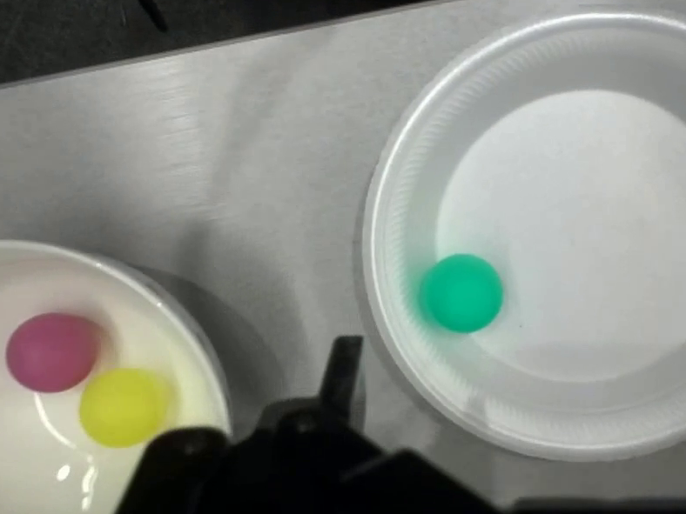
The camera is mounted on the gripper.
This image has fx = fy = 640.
| the plate located at column 600, row 230 camera distance | 32.1 cm |
| pixel column 317, row 219 camera distance | 34.2 cm |
| pixel column 134, row 318 camera distance | 34.0 cm |
| pixel column 237, row 52 camera distance | 33.2 cm |
| pixel column 37, row 18 camera distance | 113.3 cm |
